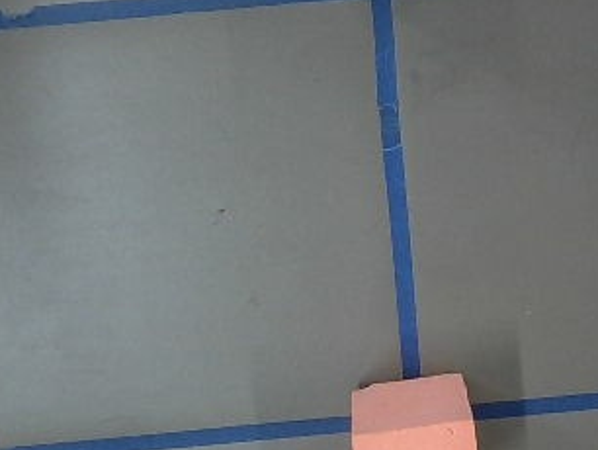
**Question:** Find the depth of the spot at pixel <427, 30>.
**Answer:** roughly 456mm

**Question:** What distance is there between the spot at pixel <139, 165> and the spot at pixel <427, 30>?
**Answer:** roughly 165mm

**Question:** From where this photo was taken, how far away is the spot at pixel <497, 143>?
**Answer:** roughly 468mm

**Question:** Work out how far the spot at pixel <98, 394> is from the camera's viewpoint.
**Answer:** roughly 523mm

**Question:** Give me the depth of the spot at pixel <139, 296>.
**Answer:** roughly 505mm

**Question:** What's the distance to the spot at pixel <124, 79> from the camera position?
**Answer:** roughly 474mm

